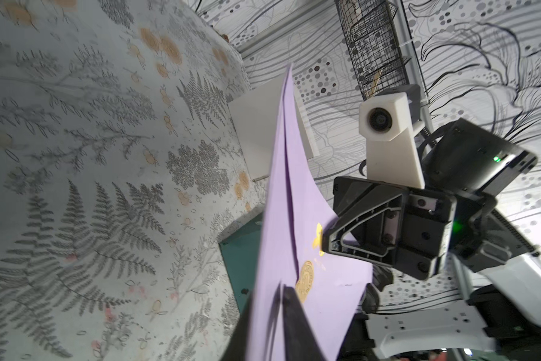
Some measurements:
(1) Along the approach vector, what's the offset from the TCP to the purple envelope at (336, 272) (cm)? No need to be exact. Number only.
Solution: 6
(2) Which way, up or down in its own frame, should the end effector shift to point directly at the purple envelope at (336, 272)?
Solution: down
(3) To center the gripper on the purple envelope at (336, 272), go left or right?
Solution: right
